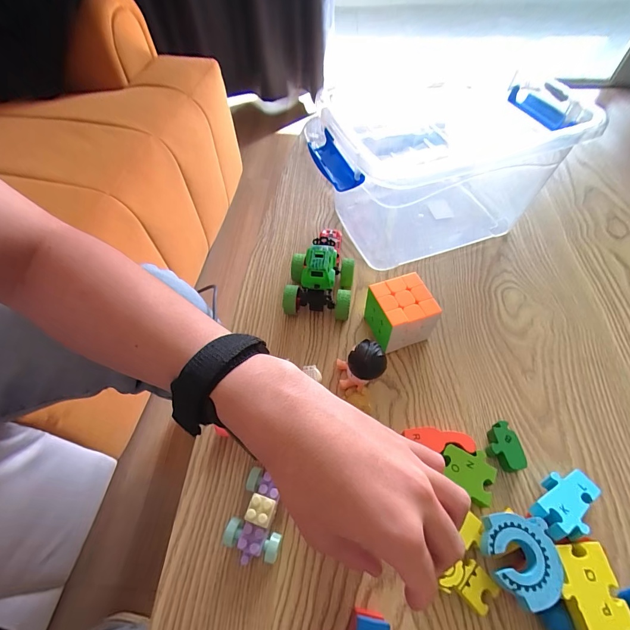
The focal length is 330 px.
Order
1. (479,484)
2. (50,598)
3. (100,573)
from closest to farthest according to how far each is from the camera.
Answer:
1. (479,484)
2. (50,598)
3. (100,573)

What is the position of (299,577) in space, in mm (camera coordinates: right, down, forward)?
(-12, 206, 263)

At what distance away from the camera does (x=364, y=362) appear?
306mm

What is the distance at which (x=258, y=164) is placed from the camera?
1299mm

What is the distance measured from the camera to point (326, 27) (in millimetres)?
1292

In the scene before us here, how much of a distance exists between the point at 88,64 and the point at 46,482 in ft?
2.870

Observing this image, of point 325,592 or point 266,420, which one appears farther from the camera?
point 325,592

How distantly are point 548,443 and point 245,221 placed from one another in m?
1.046

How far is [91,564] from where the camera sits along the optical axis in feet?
2.073

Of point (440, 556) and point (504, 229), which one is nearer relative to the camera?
point (440, 556)

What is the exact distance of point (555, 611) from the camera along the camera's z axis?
0.776 feet

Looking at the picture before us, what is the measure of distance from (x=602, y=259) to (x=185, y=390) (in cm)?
53.4

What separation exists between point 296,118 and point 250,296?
4.216 ft

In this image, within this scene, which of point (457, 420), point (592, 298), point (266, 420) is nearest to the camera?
point (266, 420)

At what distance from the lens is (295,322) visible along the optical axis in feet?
1.296

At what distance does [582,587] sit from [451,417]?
142mm

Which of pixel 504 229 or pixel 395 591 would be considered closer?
pixel 395 591

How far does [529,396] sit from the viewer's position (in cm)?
33.9

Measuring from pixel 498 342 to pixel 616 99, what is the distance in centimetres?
225.8

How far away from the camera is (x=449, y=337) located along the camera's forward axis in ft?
1.251

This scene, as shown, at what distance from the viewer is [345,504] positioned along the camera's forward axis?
17.1 centimetres

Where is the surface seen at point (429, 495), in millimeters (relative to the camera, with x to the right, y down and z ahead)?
(61, 97, 180)

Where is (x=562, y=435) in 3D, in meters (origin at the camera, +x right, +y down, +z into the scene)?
(0.235, 0.114, 0.318)
